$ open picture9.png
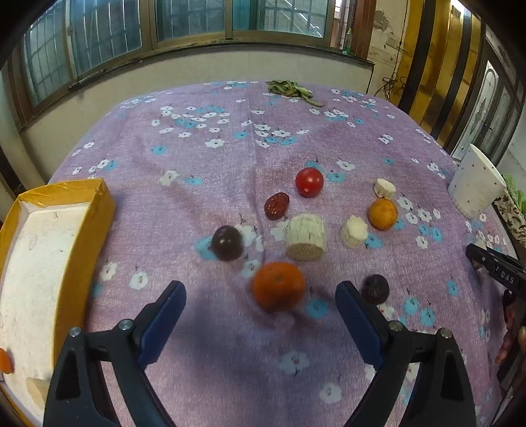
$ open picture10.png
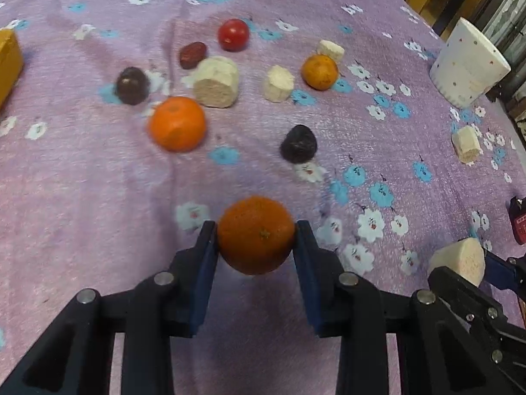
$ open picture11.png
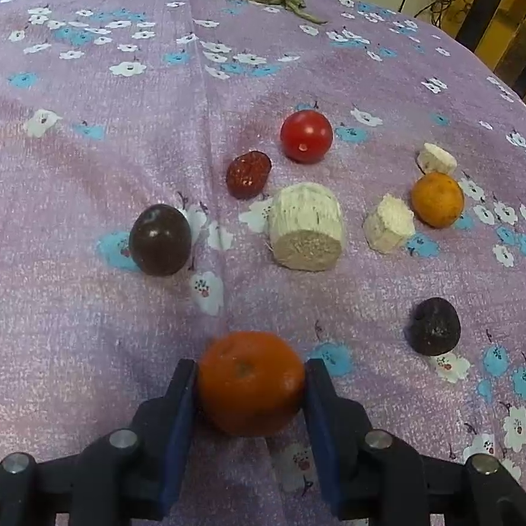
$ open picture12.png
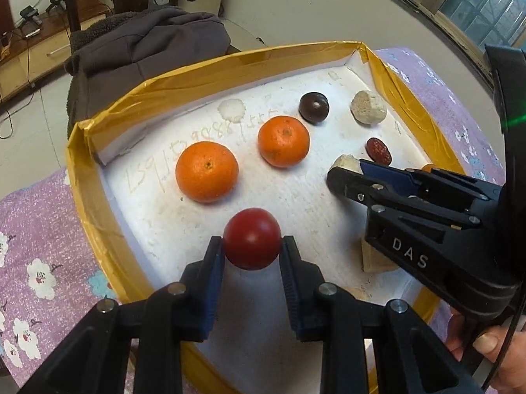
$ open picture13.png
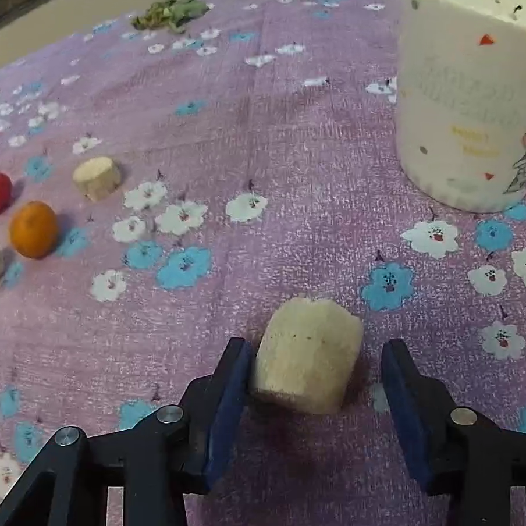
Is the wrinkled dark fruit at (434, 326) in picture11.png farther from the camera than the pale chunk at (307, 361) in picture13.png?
yes

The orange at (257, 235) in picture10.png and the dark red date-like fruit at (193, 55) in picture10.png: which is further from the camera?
dark red date-like fruit

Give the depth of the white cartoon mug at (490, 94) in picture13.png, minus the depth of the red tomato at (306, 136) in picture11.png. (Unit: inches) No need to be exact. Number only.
-3

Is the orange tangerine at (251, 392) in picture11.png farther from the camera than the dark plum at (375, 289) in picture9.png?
no

